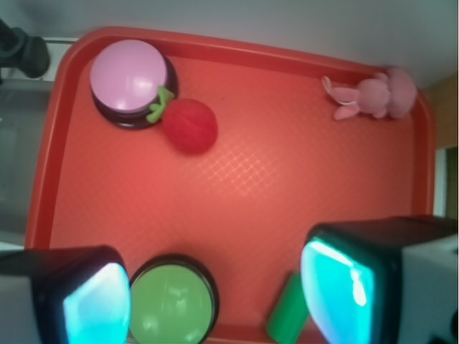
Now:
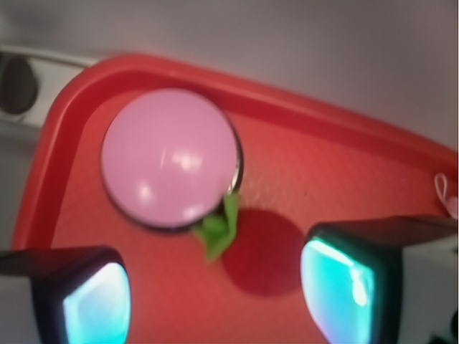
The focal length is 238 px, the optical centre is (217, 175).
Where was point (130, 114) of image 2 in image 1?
[104, 55]
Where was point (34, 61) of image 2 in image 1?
[47, 43]
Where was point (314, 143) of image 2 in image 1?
[227, 68]
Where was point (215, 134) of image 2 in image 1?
[152, 59]
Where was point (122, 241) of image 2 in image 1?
[109, 139]
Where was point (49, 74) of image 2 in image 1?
[56, 50]
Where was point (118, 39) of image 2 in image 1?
[95, 20]
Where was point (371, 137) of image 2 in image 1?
[262, 57]
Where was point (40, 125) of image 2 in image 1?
[53, 80]
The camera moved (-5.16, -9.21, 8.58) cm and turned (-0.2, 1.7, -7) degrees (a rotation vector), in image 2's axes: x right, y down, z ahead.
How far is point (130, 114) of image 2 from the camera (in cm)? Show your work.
In image 1: (104, 55)
Lens distortion: too large to triangulate
Estimated depth ≈ 12.2 cm
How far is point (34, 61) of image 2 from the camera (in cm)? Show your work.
In image 1: (47, 43)
Lens distortion: too large to triangulate
Estimated depth ≈ 15.7 cm
